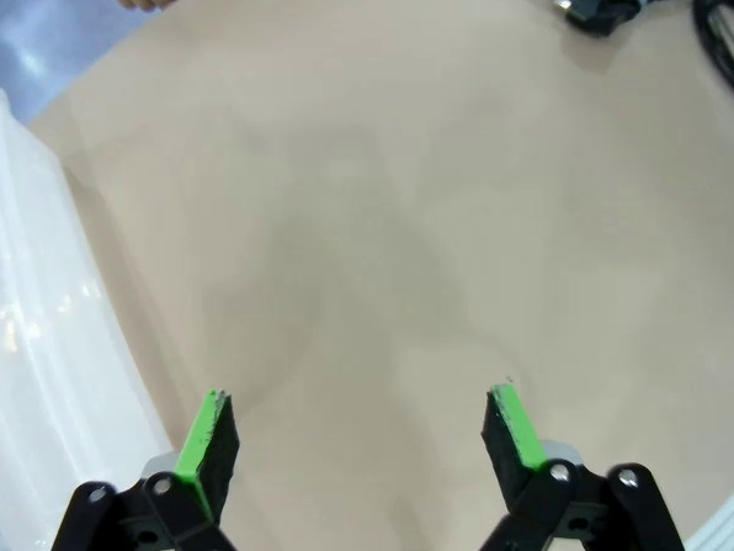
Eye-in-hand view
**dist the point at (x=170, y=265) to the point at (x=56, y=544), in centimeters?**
25.0 centimetres.

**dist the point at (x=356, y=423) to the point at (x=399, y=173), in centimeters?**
16.6 centimetres.

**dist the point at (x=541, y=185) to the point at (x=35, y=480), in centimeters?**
45.8 centimetres.

